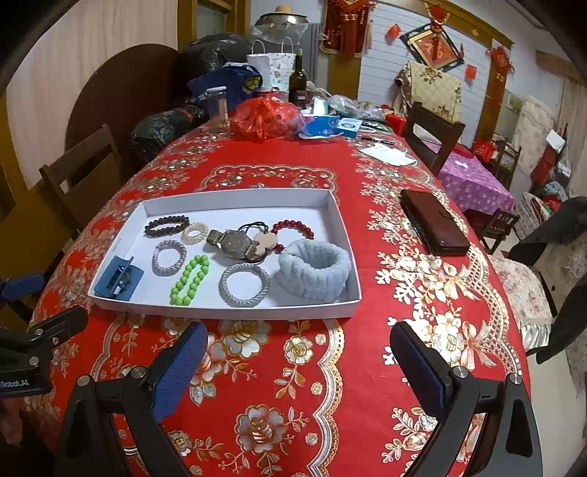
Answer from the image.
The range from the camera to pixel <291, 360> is 0.205 metres.
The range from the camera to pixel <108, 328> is 0.206 metres.
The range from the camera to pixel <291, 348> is 0.213 metres.
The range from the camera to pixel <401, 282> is 0.271 metres.
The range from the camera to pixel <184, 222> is 0.331 metres.
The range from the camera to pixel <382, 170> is 0.495 metres.
